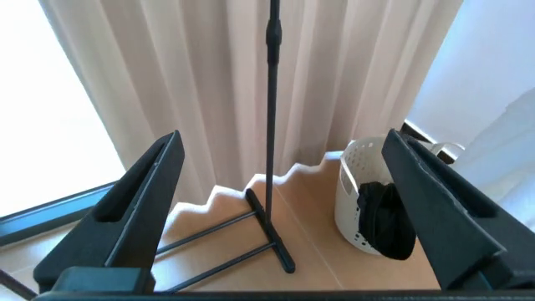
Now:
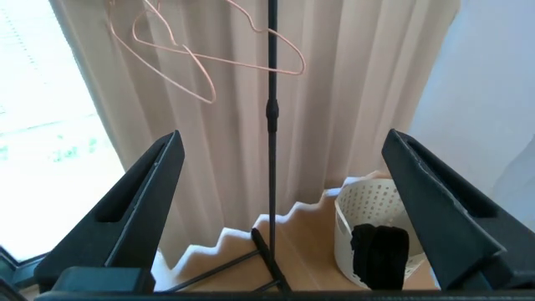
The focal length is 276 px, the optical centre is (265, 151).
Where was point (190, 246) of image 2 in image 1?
[178, 203]
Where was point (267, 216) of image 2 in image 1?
[263, 175]
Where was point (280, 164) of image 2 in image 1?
[279, 115]
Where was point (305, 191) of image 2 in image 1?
[306, 150]
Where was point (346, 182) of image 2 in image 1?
[351, 143]
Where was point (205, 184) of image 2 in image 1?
[193, 132]
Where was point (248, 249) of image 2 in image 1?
[242, 209]
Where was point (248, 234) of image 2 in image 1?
[242, 194]
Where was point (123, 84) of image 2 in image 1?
out of view
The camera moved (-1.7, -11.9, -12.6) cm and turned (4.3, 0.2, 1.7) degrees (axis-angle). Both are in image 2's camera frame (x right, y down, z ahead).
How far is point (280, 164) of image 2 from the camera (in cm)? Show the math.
In image 1: (279, 115)
Lens distortion: small
Without the rotation = (279, 115) rotated by (-4.3, -0.2, -1.7) degrees = (277, 136)
Disparity in y = 136 − 164 = -28 px
Pixels from centre = 136 − 151 = -15 px
Depth = (focal length × move down − pixels from centre × move ahead) ÷ disparity = (276 × (-11.9) − (-15) × (-12.6)) ÷ (-28) = (-3284.4 − 189) ÷ (-28) = -3473.4 ÷ (-28) = 124.0 cm
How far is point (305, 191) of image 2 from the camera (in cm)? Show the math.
In image 1: (306, 150)
Lens distortion: small
Without the rotation = (306, 150) rotated by (-4.3, -0.2, -1.7) degrees = (305, 170)
Disparity in y = 170 − 191 = -21 px
Pixels from centre = 170 − 151 = 19 px
Depth = (focal length × move down − pixels from centre × move ahead) ÷ disparity = (276 × (-11.9) − 19 × (-12.6)) ÷ (-21) = (-3284.4 − (-239.4)) ÷ (-21) = -3045 ÷ (-21) = 145.0 cm
